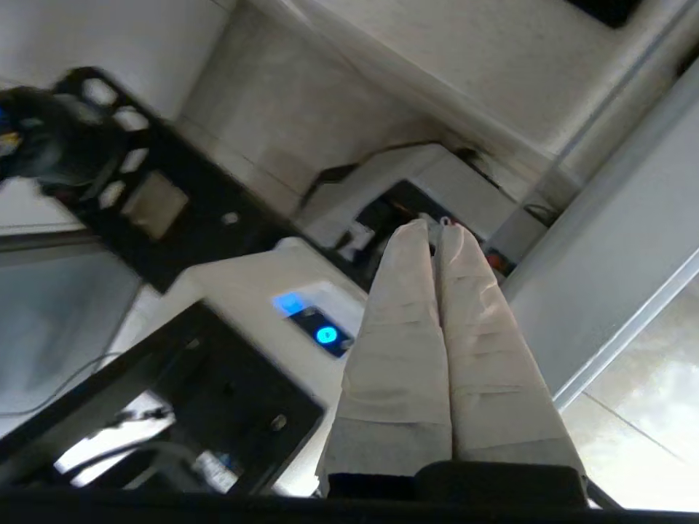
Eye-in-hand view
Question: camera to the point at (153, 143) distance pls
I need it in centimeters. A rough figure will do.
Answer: 52 centimeters

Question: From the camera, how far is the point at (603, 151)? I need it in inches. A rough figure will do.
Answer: 14 inches

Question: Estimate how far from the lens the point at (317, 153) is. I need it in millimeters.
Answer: 1303 millimeters

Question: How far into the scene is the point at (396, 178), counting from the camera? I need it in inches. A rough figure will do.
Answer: 40 inches

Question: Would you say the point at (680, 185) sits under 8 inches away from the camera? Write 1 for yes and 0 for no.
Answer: 0

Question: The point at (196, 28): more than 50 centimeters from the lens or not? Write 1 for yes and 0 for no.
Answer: 1

